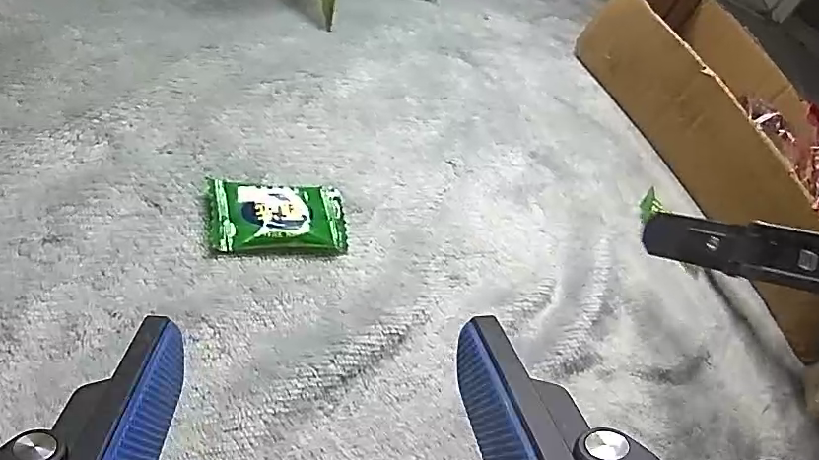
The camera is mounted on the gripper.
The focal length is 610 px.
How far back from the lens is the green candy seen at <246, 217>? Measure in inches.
The estimated depth of the green candy seen at <246, 217> from the camera is 7.6 inches.
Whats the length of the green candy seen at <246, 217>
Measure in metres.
The longest visible dimension of the green candy seen at <246, 217> is 0.046 metres.
